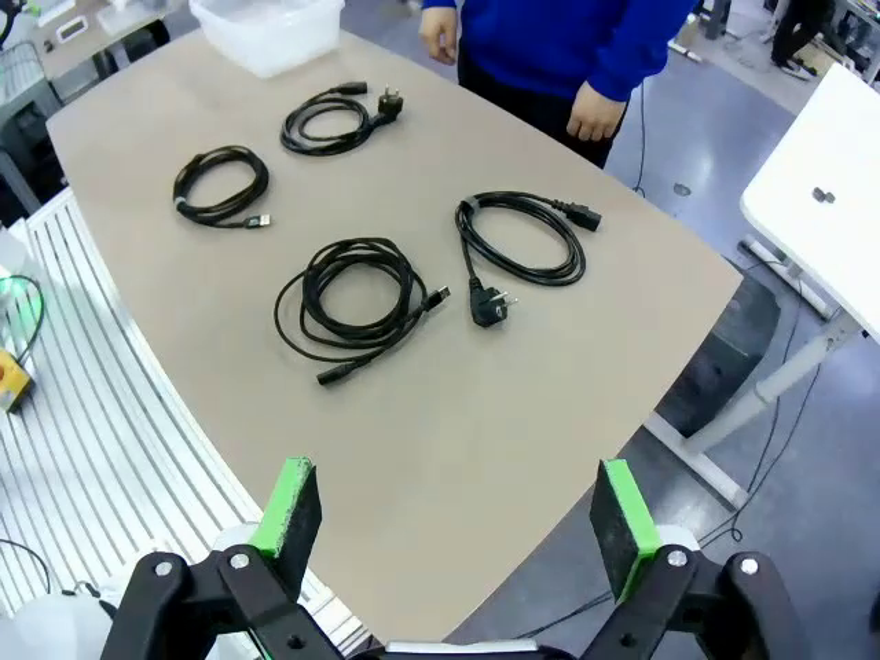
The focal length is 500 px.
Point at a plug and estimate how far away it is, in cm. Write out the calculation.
Pixel: (490, 303)
Endpoints: (476, 324), (494, 288)
Size in the image = sqrt((494 - 476)^2 + (324 - 288)^2) = 40 px
Physical size ≈ 4.2 cm
Depth = focal length * physical size / size in the image = 500 * 4.2 / 40 = 52.5 cm
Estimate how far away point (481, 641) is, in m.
1.140
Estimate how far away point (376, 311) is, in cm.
53.0
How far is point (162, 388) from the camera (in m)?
0.641
